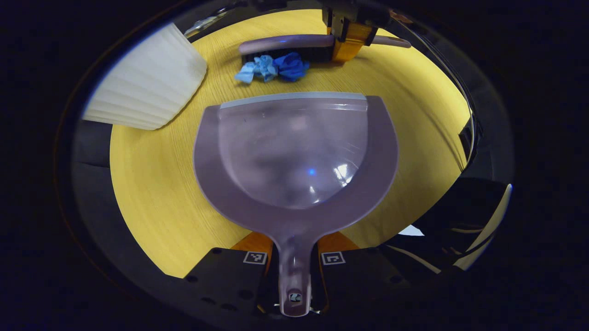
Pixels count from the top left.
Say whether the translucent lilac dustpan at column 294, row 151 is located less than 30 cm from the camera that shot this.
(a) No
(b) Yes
(b) Yes
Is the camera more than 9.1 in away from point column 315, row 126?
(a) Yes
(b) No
(b) No
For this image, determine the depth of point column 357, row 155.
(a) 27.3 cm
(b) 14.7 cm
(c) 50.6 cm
(b) 14.7 cm
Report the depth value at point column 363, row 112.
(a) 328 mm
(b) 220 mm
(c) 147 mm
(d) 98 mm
(c) 147 mm
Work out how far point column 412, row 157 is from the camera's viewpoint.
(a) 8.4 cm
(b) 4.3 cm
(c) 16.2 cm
(c) 16.2 cm
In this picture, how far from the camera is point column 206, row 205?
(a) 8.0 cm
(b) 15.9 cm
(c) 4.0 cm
(b) 15.9 cm
